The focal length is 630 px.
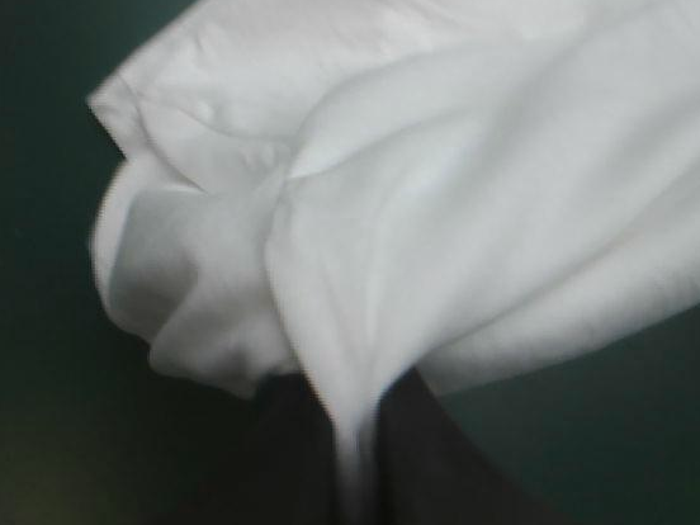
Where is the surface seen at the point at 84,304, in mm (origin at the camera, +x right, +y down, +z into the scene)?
(-107, 17, 258)

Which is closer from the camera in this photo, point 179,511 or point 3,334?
point 179,511

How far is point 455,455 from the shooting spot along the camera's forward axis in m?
0.08

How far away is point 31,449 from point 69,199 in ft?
0.33

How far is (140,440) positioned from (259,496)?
8.05 inches

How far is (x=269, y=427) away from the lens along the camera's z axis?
86mm

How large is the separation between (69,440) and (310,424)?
20.4 centimetres

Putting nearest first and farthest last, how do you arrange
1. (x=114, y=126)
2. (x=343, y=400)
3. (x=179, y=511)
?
(x=179, y=511) < (x=343, y=400) < (x=114, y=126)

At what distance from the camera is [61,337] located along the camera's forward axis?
25.7 centimetres

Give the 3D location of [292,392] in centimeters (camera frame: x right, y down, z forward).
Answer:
(-0.9, 2.0, 9.7)

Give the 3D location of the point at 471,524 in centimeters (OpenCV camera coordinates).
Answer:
(1.2, 2.6, 6.4)

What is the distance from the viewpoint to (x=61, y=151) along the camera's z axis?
261 millimetres

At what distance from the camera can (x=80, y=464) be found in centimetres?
25.5

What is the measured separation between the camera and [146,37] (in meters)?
0.26

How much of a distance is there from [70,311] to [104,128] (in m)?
0.08

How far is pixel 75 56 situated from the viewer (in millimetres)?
264

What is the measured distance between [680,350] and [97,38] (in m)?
0.28

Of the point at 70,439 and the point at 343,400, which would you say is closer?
the point at 343,400

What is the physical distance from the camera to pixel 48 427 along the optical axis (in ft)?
0.84

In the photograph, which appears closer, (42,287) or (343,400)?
(343,400)

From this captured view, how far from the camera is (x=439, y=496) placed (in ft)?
0.23

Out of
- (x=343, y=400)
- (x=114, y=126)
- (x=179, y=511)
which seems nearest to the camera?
(x=179, y=511)
